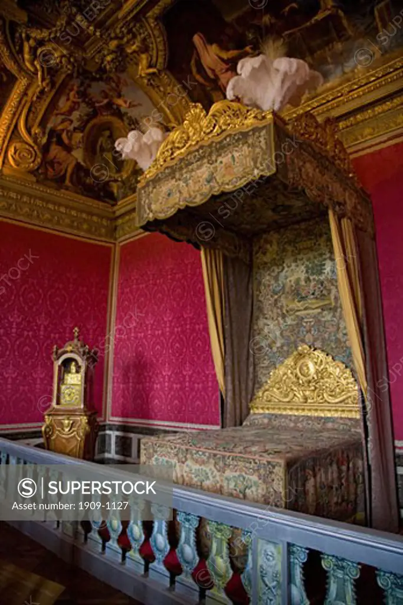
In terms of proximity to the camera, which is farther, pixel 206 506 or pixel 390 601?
pixel 206 506

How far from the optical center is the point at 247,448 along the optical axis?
9.75ft

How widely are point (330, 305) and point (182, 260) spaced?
246 cm

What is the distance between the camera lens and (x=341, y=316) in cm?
419

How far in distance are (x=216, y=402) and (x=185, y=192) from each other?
2.84 metres

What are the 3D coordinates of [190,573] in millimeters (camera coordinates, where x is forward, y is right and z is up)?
(2268, -59, -1428)

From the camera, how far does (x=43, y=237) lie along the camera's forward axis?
6.43 metres

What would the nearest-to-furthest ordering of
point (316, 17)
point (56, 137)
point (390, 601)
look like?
1. point (390, 601)
2. point (316, 17)
3. point (56, 137)

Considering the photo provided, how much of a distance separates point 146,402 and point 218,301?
2470mm

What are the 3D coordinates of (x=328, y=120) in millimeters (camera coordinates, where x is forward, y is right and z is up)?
(3578, 1054, 1508)

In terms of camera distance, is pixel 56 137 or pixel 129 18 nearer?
pixel 129 18

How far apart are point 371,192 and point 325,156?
1153 millimetres

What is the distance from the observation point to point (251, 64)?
334 cm

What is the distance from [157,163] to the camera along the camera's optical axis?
145 inches

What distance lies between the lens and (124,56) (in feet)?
17.6

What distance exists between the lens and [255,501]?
271cm

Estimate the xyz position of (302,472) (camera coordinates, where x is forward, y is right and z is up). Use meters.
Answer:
(2.75, 0.65, -1.09)

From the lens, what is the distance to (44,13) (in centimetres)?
492

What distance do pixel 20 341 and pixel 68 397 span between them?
3.91ft

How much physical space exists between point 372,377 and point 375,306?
611 millimetres

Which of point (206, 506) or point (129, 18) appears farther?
point (129, 18)

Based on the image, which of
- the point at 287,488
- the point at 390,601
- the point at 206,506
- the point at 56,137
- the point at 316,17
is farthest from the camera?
the point at 56,137

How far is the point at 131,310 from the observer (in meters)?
6.73
